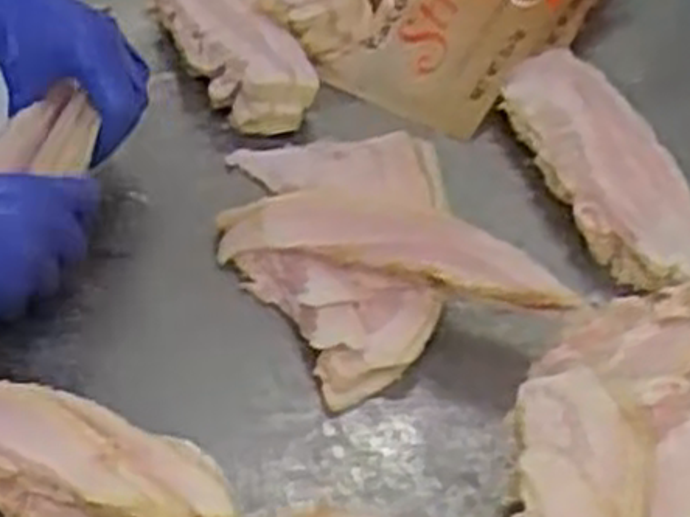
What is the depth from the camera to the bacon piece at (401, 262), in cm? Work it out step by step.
Edges: (239, 150), (401, 376)
Real size parallel to the image plane ≈ 16.1 cm
Size in pixels = √((401 - 239)² + (376 - 150)²) = 278 px
Focal length ≈ 1170 px
Depth = focal length × real size / size in pixels = 1170 × 16.1 / 278 = 67.8 cm
